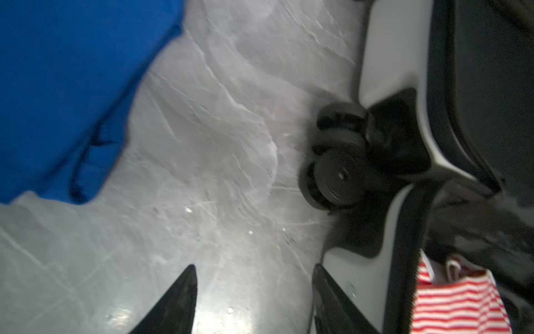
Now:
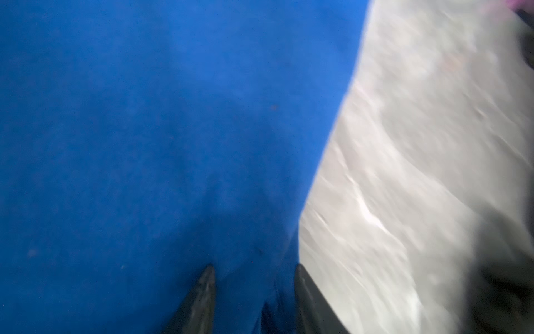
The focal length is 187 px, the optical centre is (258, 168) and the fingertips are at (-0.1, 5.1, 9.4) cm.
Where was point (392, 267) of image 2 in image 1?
[255, 130]
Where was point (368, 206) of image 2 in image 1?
[234, 99]
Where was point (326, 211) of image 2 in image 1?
[206, 103]
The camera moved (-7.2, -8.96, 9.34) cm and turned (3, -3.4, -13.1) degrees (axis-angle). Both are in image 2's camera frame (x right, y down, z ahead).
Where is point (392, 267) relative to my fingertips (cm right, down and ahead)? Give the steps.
Same point in image 1: (255, 130)
Lens distortion: small
Without the rotation = (255, 130) rotated by (-3, 3.4, 13.1) degrees = (274, 142)
Disparity in y = 142 - 267 = -125 px
Pixels from centre = 142 - 168 = -26 px
Depth = (focal length * move down - pixels from centre * move ahead) / disparity = (187 * (-8.96) - (-26) * 9.34) / (-125) = (-1675.52 - (-242.84)) / (-125) = -1432.68 / (-125) = 11.5 cm
Right of the camera ≈ 8.3 cm
Down from the camera ≈ 5.7 cm
From the fingertips = (right, down, depth) - fingertips = (8.3, 5.7, 11.5) - (-0.1, 5.1, 9.4) = (8.4, 0.6, 2.1) cm
If I closed now, would that point be between the fingertips? no
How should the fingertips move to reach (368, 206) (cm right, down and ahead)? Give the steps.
Same point in image 1: (234, 99)
Lens distortion: small
Without the rotation = (234, 99) rotated by (-3, 3.4, 13.1) degrees = (260, 108)
Disparity in x = 260 - 368 = -108 px
Pixels from centre = 260 - 258 = 2 px
Depth = (focal length * move right - pixels from centre * move ahead) / disparity = (187 * (-7.2) - 2 * 9.34) / (-108) = (-1346.4 - 18.68) / (-108) = -1365.08 / (-108) = 12.6 cm
Right of the camera = (x - centre x) * depth / focal length = (368 - 258) * 12.6 / 187 = 7.4 cm
Down from the camera = (y - centre y) * depth / focal length = (206 - 168) * 12.6 / 187 = 2.6 cm
From the fingertips = (right, down, depth) - fingertips = (7.4, 2.6, 12.6) - (-0.1, 5.1, 9.4) = (7.5, -2.5, 3.2) cm
If I closed now, would that point be between the fingertips? no
